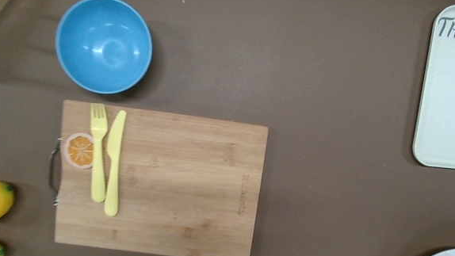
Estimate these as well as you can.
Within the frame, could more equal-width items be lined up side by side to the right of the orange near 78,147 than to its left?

yes

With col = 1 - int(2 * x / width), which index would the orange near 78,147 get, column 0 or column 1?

column 1

